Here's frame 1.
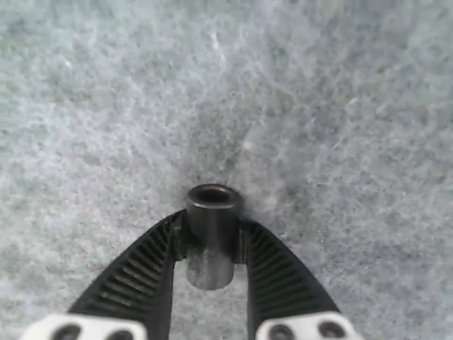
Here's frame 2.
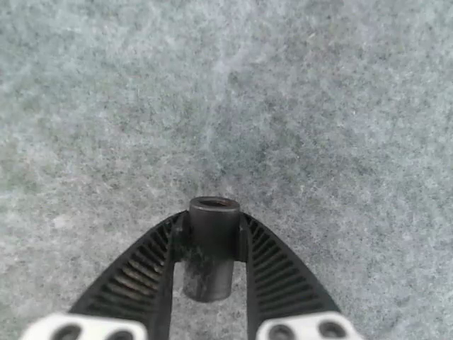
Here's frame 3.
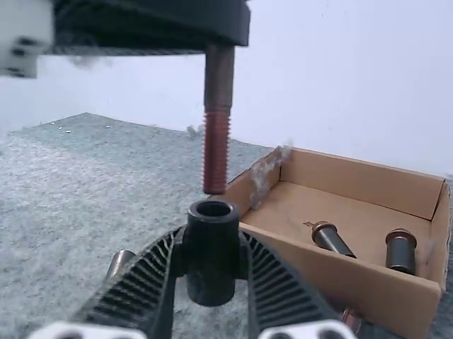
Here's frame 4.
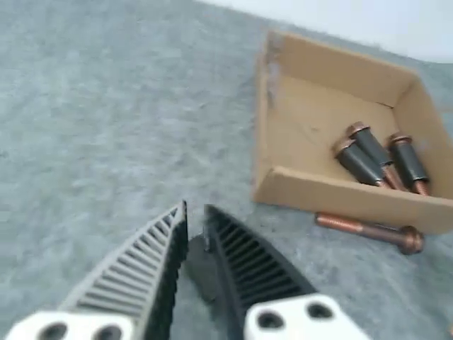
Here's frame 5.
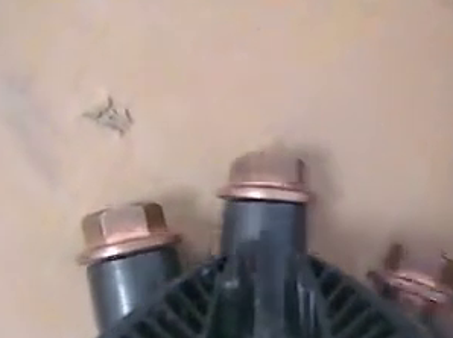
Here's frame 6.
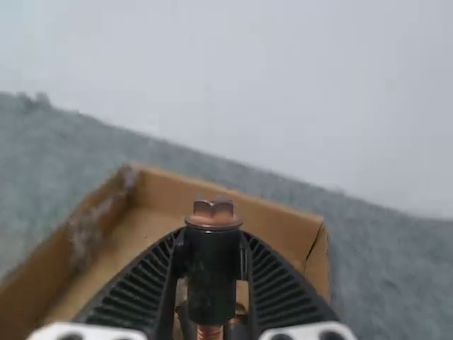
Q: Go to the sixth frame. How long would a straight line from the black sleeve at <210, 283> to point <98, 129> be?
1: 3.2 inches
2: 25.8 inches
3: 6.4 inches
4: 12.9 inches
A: 4
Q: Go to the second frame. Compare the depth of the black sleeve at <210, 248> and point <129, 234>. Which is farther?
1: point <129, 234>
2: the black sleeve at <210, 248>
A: 1
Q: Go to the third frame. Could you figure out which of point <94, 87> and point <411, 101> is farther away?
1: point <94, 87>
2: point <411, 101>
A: 1
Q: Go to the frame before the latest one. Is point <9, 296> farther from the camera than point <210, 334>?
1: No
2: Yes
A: 2
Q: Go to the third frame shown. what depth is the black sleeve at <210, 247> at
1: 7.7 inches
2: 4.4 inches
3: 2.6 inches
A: 2
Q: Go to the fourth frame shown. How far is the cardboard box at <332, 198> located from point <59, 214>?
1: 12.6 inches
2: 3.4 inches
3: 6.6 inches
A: 3
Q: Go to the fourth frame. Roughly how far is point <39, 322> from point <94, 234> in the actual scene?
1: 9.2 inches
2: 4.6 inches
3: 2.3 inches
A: 2
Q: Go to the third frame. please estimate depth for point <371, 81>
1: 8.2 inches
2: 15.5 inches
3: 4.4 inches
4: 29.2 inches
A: 2
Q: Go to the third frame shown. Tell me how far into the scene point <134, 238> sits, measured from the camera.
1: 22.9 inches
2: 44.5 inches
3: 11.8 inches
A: 3
